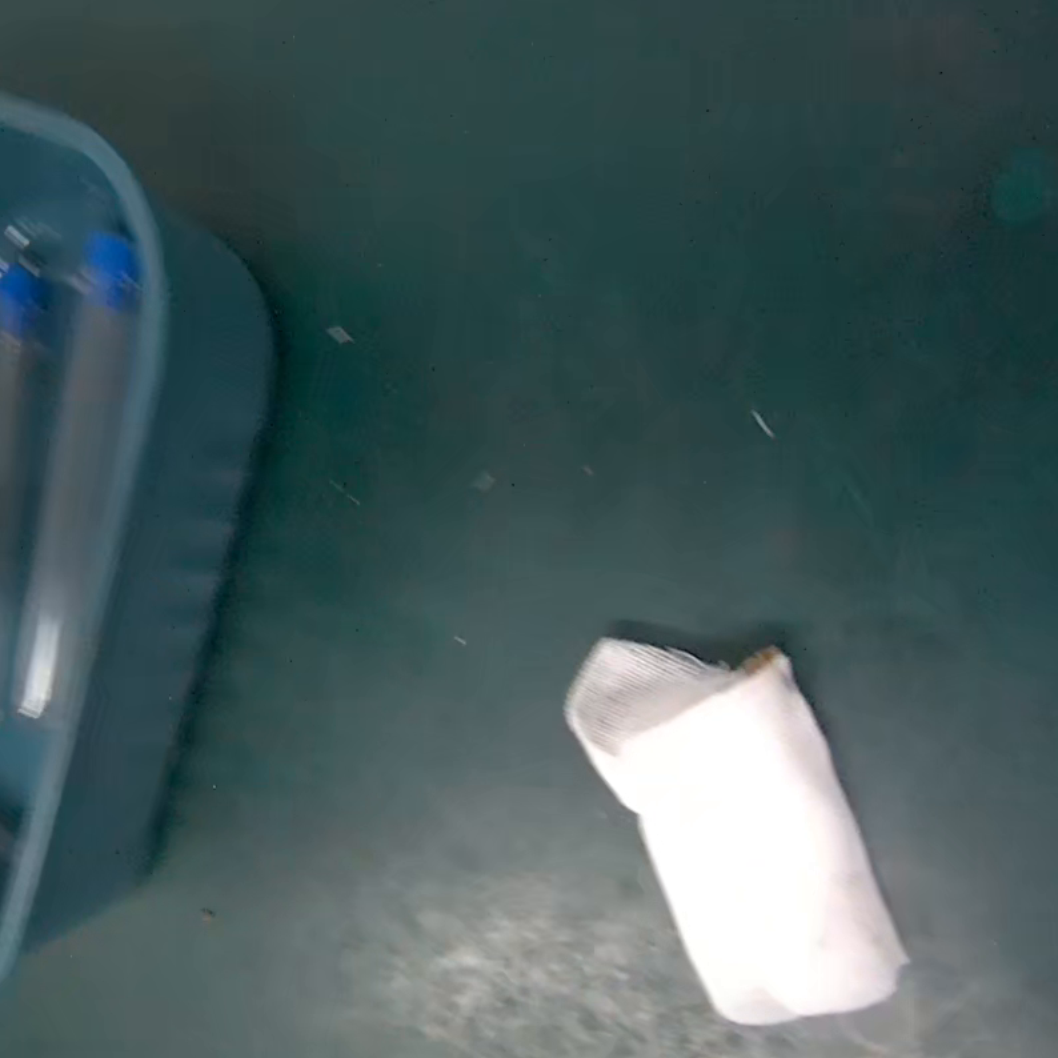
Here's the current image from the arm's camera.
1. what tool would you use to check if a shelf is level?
a spirit level
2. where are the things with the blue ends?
they're inside the bluish container on the left.
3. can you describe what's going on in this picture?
a folded or rolled piece of white fabric lies on a dark green surface with a few bits of debris scattered around. at the left edge there's part of a bluish container holding long, clear-looking items with blue ends. the left side is a bit blurry.
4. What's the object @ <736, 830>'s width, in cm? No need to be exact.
5
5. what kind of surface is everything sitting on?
a dark green, slightly worn surface
